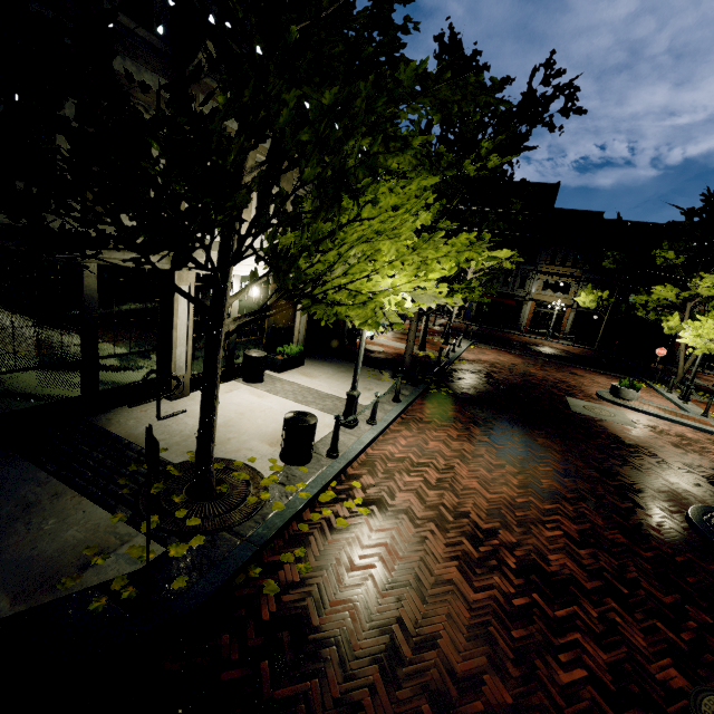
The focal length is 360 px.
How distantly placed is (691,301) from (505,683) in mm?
22207

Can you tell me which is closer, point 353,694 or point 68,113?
point 353,694

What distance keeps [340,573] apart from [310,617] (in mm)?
702

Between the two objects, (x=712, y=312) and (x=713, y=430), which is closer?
(x=713, y=430)

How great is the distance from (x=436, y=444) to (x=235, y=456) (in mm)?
4673

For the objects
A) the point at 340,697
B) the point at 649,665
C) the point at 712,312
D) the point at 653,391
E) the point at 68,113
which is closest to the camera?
the point at 340,697

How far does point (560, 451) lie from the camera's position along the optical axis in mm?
9461

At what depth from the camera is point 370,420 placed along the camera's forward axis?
8812mm

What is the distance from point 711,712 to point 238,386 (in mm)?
9708

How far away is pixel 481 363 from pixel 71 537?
17.6 meters

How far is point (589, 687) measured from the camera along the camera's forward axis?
12.3 ft

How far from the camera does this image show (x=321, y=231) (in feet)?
17.8

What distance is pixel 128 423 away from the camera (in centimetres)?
708

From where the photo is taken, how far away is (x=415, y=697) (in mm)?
3396

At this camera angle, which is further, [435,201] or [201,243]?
[435,201]

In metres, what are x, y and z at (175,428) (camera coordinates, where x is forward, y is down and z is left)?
(7.16, 1.44, 3.64)

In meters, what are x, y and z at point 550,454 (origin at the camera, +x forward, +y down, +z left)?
(9.15, 2.50, -4.96)

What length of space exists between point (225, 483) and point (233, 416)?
99.5 inches

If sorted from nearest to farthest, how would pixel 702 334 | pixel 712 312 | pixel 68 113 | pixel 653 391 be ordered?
pixel 68 113
pixel 702 334
pixel 712 312
pixel 653 391

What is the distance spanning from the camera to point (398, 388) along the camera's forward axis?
10.6m

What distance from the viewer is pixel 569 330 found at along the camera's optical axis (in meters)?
35.9

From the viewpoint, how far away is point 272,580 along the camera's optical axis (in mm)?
4352

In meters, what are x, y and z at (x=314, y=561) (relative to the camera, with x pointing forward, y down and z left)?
(4.73, 2.71, 0.57)
